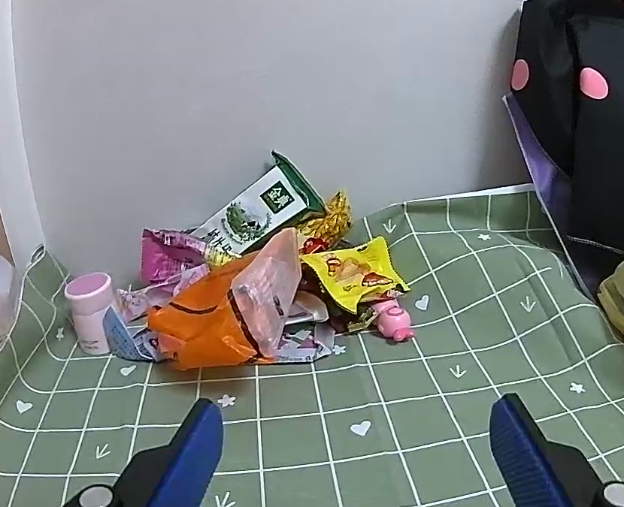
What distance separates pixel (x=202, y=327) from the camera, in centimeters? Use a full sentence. The distance from the camera to pixel (x=202, y=327) is 32.4 cm.
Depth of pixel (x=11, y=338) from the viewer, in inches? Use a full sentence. From the lens, pixel (x=11, y=338) is about 12.9 in away.
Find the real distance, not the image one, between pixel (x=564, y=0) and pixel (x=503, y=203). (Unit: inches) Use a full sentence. The estimated distance from pixel (x=503, y=203) to pixel (x=564, y=0) is 9.8 in.
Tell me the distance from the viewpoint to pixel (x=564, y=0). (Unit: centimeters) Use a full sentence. From the lens, pixel (x=564, y=0) is about 39.7 cm away.
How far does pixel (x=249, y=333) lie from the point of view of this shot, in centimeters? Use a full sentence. The depth of pixel (x=249, y=333) is 31.3 cm.
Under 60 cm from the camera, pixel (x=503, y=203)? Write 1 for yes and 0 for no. 1
